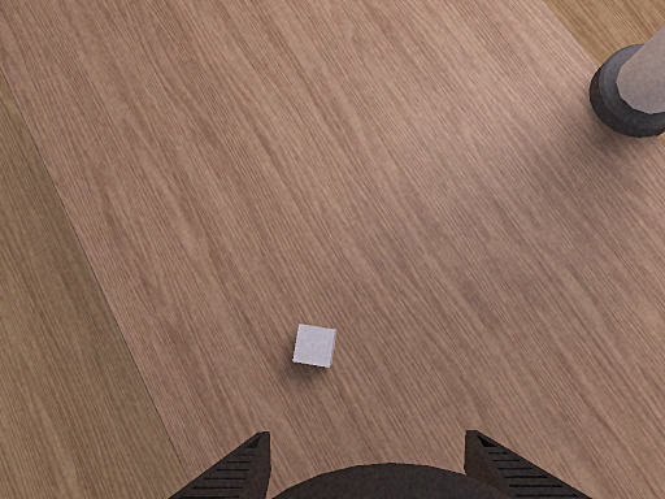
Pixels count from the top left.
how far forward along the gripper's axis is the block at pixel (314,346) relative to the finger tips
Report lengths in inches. 7.9 inches.
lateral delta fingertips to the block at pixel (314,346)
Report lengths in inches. 1.1 inches left.
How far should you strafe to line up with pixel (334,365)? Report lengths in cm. 1.2 centimetres left.
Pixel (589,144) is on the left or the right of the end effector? Right.
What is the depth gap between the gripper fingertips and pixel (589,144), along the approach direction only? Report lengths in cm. 28.1 centimetres.
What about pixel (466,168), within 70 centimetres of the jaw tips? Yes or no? Yes.
